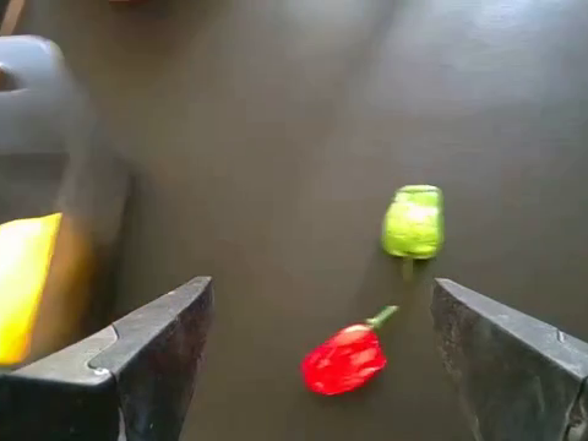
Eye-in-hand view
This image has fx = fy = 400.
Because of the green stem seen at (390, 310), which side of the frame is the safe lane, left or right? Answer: left
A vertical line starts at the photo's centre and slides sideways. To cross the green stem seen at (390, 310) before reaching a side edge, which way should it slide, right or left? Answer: right
